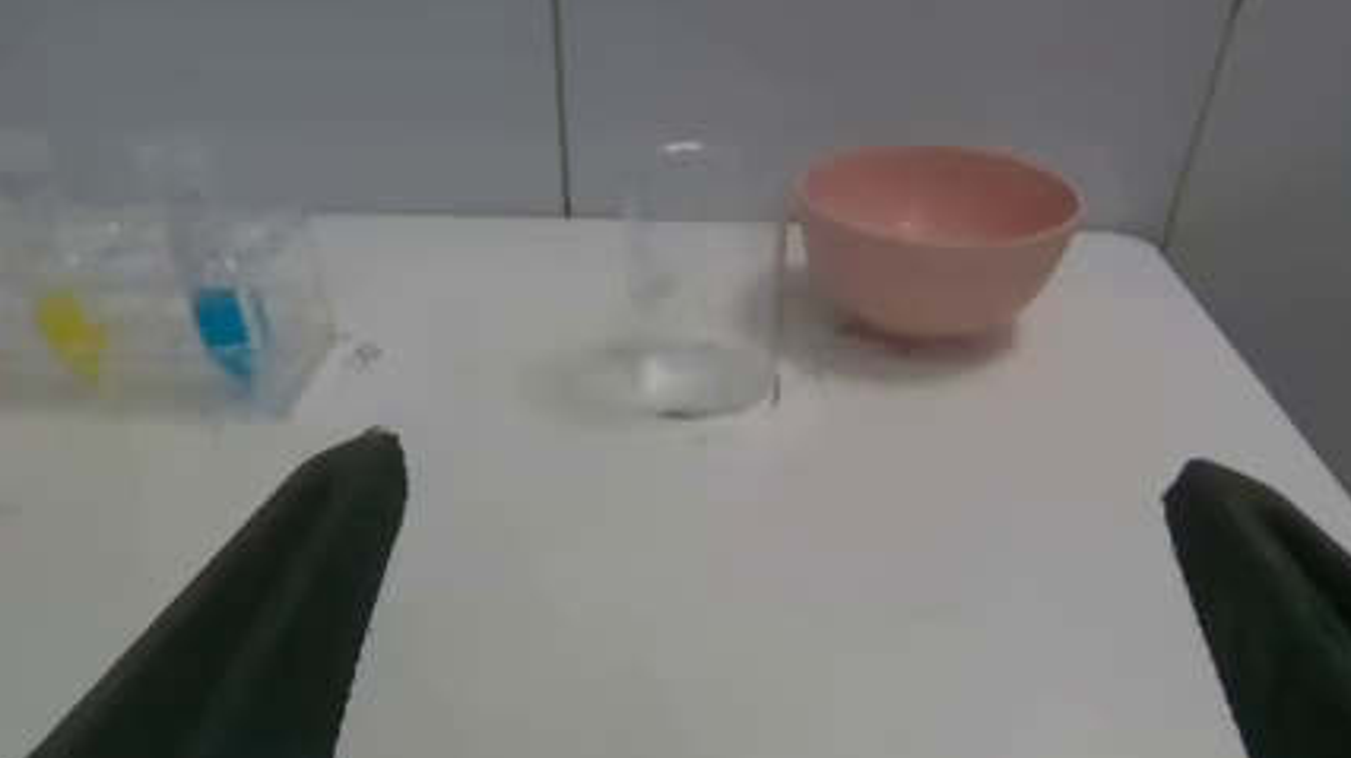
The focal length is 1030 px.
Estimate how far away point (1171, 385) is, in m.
0.52
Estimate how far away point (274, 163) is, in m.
0.68
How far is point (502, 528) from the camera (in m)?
0.43
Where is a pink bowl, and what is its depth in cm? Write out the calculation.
Pixel: (949, 274)
Opposite edges: (807, 242), (1067, 242)
Size in pixels = 1067 − 807 = 260 px
True size ≈ 12.5 cm
Depth = focal length × true size ÷ size in pixels = 1030 × 12.5 ÷ 260 = 49.5 cm
